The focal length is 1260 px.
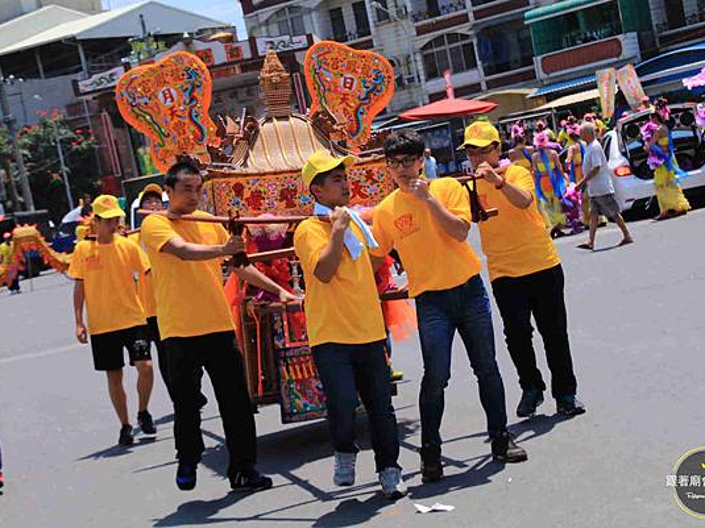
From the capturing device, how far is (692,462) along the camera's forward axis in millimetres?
5912

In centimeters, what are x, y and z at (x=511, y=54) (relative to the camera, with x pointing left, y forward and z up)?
(-652, 5170, 857)

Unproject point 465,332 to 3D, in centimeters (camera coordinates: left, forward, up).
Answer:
(-61, 681, -37)

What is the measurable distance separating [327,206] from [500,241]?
161cm

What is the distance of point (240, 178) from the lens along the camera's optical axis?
27.9ft

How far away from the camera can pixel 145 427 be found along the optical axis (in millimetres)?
9850

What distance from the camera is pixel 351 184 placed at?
8.95 meters

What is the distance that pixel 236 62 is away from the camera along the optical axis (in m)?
18.0

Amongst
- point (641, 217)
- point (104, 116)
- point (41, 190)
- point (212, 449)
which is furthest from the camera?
point (41, 190)

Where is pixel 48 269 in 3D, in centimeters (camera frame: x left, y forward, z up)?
(1153, 4792, -20)

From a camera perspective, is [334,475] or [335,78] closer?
[334,475]

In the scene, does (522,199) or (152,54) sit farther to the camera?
(152,54)

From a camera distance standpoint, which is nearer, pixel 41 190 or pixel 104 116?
pixel 104 116

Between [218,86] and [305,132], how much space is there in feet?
29.7

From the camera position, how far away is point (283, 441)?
8697 mm

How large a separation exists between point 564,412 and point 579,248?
29.7ft

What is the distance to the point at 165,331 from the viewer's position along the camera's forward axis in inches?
290

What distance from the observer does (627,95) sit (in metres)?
24.7

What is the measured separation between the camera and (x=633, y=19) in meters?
46.1

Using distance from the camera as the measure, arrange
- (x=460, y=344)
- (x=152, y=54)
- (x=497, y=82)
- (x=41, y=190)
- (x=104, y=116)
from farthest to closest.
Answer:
(x=41, y=190), (x=497, y=82), (x=152, y=54), (x=104, y=116), (x=460, y=344)

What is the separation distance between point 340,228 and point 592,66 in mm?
42172

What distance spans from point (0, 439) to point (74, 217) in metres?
29.0

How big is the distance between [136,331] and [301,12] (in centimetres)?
4839
